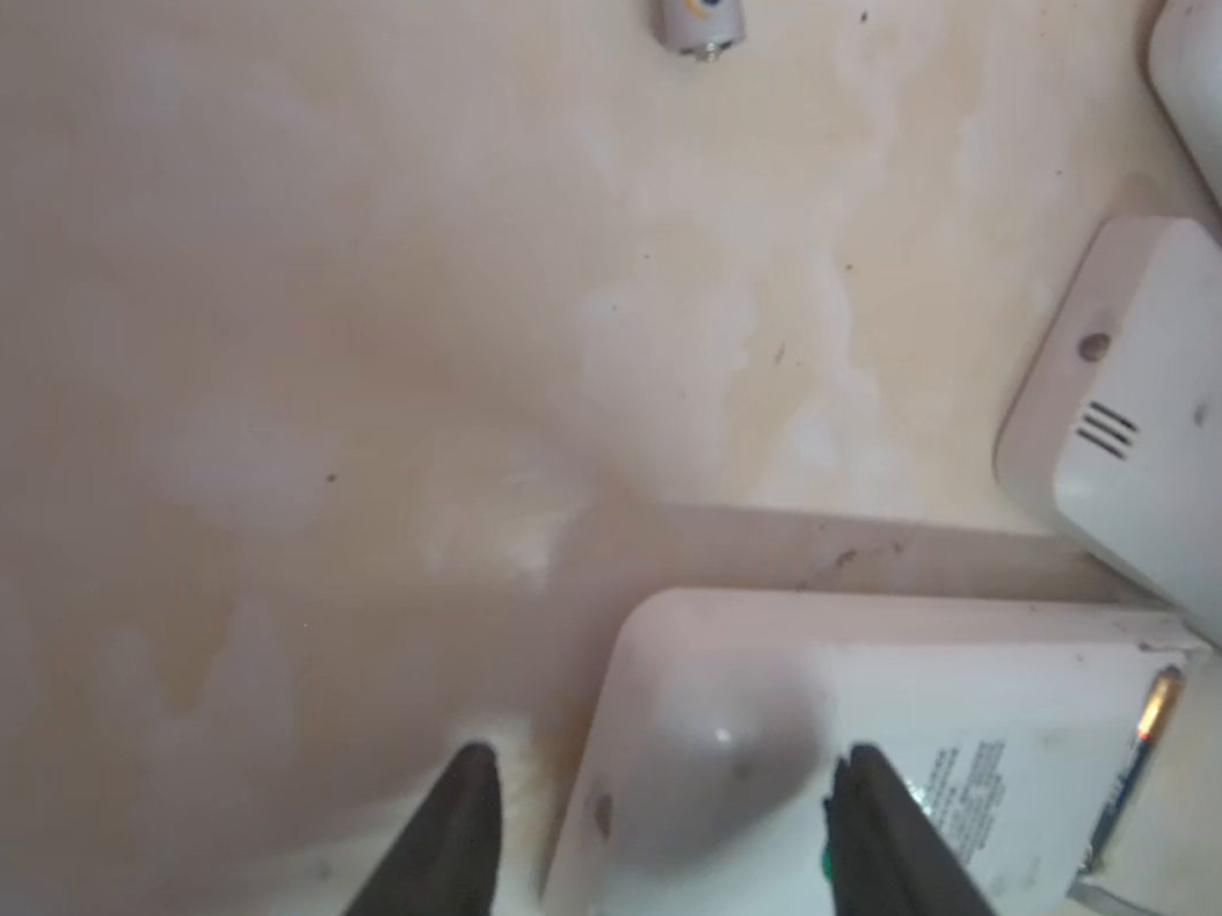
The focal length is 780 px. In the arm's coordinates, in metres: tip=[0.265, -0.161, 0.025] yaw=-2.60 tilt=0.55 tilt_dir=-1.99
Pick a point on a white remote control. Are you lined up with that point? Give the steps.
White remote control: pixel (784, 736)
Where the gripper would land: (656, 796)
Offset right in the image ≈ 0.016 m
Offset up in the image ≈ 0.005 m
Image right, in the arm's axes = (cos(yaw), sin(yaw)) = (cos(-2.60), sin(-2.60)) = (-0.857, -0.516)
Image up, in the arm's axes = (-sin(yaw), cos(yaw)) = (0.516, -0.857)
Move = offset right × image right + offset up × image up = 0.016 × (-0.857, -0.516) + 0.005 × (0.516, -0.857) = (-0.011, -0.013) m
New position = tip + move = (0.265, -0.161) + (-0.011, -0.013) = (0.254, -0.174) m
Distance to move = √((-0.011)² + (-0.013)²) = 0.017 m
Lined up (within 0.02 m)? 0.017 < 0.02, so yes
